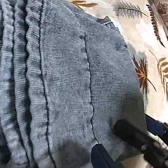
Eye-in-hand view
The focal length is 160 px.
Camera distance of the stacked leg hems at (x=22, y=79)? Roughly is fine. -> 10 centimetres.
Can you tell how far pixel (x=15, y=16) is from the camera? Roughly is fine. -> 11 centimetres.
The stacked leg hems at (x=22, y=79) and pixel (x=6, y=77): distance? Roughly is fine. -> 1 centimetre.
